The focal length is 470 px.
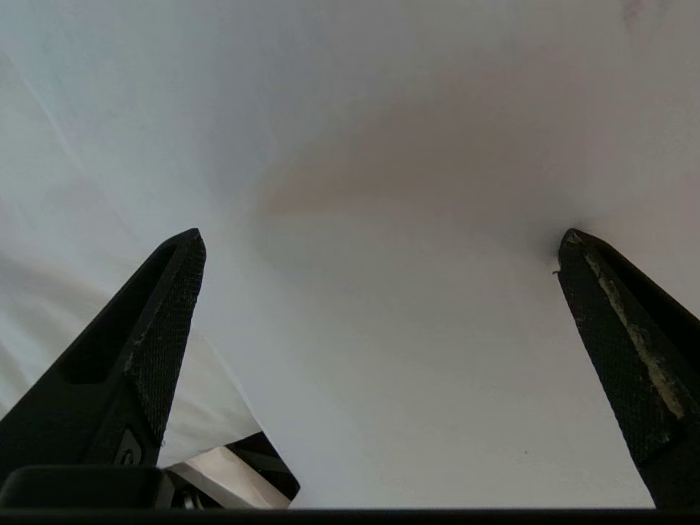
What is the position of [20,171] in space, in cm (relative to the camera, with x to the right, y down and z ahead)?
(-19.8, -5.4, 28.0)

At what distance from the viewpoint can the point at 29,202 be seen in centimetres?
28.6

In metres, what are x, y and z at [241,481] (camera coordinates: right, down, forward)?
(-0.193, 0.389, 0.829)

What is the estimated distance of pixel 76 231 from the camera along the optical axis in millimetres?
295

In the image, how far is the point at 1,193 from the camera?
0.926ft

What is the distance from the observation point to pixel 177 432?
0.363m

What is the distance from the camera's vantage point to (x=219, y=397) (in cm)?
35.3

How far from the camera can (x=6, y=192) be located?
0.928ft

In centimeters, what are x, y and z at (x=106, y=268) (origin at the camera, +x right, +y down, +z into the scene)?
(-15.9, 0.4, 30.5)

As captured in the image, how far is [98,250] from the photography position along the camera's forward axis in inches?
11.85

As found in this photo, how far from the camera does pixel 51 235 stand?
29.4cm

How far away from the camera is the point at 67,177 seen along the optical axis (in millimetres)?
284
